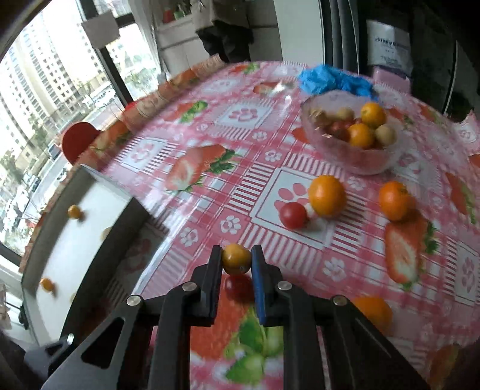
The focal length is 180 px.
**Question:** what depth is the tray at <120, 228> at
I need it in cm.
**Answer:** ~16.0 centimeters

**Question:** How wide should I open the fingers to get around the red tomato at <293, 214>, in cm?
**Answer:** ~2.3 centimeters

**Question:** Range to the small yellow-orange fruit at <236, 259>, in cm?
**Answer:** ~11.2 centimeters

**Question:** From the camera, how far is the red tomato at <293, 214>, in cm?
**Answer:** ~14.1 centimeters

